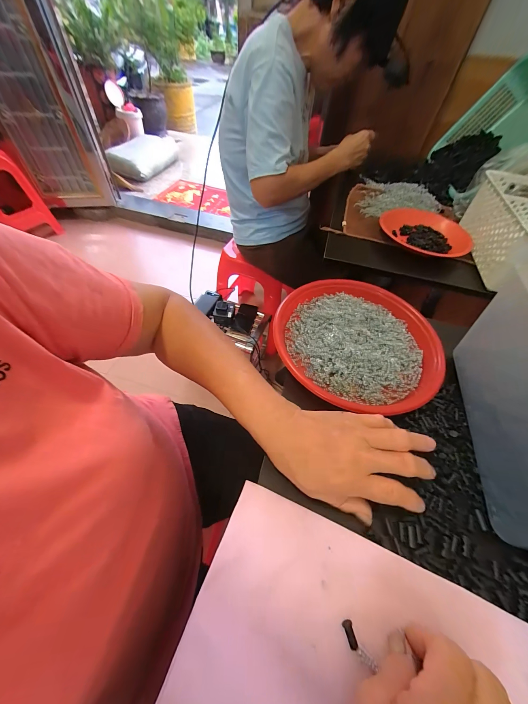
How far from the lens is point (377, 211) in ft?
2.179

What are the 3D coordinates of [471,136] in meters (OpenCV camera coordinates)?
(0.702, -0.728, 0.852)

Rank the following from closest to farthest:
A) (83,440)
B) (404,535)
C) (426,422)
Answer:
1. (83,440)
2. (404,535)
3. (426,422)

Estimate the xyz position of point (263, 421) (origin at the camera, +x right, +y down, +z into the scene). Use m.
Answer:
(-0.001, 0.072, 0.259)

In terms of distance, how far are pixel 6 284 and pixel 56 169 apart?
2.129 metres

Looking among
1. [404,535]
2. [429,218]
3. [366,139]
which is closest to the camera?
[404,535]

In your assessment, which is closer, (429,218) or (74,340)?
(74,340)

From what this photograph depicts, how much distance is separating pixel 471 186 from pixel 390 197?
189 millimetres

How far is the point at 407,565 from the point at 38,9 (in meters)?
2.255

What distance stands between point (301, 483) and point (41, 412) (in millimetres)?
219

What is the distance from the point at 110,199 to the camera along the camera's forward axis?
1.788 meters

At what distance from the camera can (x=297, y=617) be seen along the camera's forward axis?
0.681ft

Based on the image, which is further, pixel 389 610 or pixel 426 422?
pixel 426 422

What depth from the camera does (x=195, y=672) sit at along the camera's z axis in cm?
18.1

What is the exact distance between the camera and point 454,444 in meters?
0.301

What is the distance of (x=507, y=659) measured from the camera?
0.649ft

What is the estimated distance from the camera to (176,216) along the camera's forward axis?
6.209 ft

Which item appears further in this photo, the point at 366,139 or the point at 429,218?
the point at 366,139

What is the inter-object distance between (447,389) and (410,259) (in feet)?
1.181

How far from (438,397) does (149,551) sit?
1.258 ft

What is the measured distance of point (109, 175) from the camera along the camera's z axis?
1.728 metres

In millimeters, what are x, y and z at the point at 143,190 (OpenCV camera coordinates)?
(-1066, -1429, 2240)

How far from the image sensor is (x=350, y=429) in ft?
0.820
